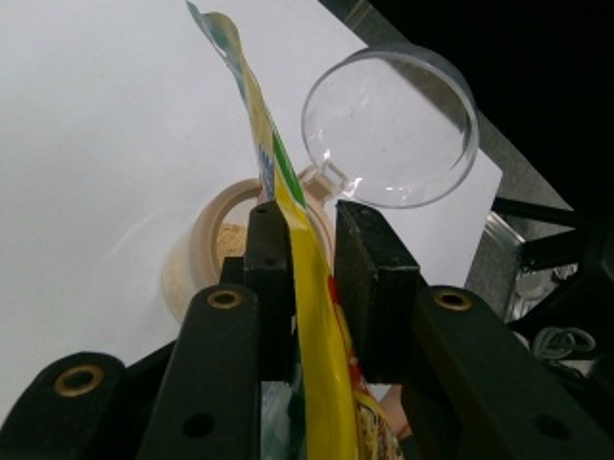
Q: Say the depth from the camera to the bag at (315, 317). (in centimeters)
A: approx. 8.5 centimeters
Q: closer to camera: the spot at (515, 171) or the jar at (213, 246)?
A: the jar at (213, 246)
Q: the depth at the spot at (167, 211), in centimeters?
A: approx. 28.3 centimeters
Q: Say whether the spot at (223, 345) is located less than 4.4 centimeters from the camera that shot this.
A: no
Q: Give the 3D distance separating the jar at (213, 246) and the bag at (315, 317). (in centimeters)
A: approx. 12.2 centimeters
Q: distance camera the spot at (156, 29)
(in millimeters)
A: approx. 316 millimeters
